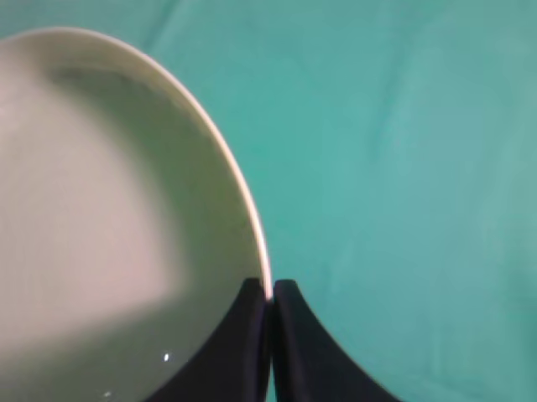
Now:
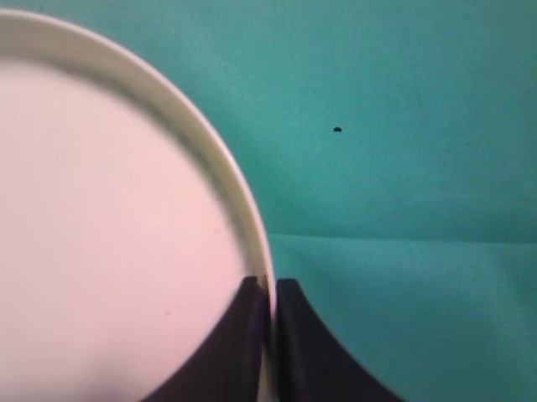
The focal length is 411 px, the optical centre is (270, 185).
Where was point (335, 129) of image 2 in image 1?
out of view
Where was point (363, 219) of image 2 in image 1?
out of view
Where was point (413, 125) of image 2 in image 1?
out of view
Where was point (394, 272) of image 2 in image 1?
out of view
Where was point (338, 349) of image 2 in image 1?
on the gripper
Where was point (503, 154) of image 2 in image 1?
out of view
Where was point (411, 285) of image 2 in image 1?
out of view
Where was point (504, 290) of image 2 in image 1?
out of view
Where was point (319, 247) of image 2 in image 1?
out of view
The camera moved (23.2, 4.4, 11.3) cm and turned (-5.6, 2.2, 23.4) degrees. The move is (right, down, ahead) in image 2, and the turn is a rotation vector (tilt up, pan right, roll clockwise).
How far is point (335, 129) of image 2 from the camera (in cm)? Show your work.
Match in image 1: out of view, so can't triangulate
Depth ≈ 19.7 cm
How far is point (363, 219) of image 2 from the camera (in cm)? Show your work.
Match in image 1: out of view, so can't triangulate
Depth ≈ 19.7 cm
